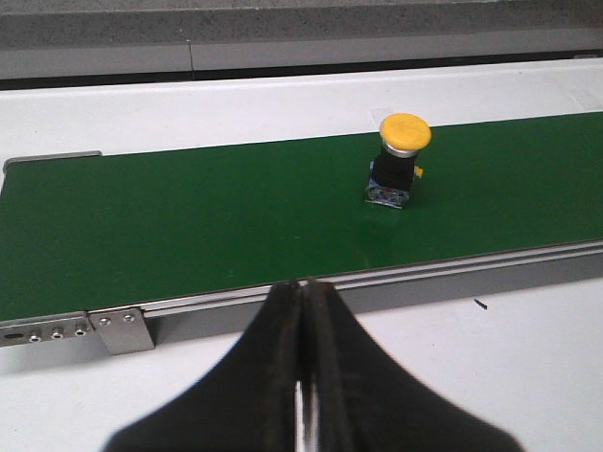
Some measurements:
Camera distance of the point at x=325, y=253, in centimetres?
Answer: 35.9 cm
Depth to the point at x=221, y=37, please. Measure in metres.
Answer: 0.541 m
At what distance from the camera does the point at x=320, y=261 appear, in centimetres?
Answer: 35.4 cm
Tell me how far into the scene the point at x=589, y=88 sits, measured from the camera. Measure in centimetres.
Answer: 62.4 cm
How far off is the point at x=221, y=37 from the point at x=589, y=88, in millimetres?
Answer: 484 mm
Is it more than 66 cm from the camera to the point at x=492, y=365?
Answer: no
